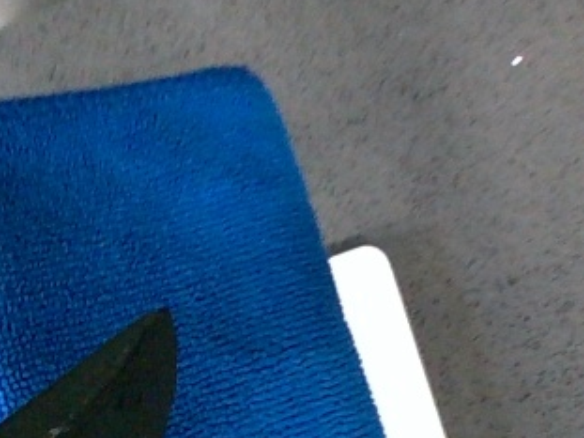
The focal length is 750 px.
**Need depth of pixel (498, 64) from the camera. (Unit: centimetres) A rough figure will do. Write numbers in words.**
Thirty-four centimetres

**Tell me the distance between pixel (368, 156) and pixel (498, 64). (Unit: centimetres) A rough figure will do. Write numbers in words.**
Seven centimetres

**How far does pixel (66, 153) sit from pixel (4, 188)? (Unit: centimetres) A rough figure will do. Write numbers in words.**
Two centimetres

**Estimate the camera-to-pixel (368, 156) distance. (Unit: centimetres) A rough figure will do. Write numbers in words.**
Thirty-five centimetres

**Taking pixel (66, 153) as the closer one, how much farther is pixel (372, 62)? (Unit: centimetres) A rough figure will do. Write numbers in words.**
Sixteen centimetres

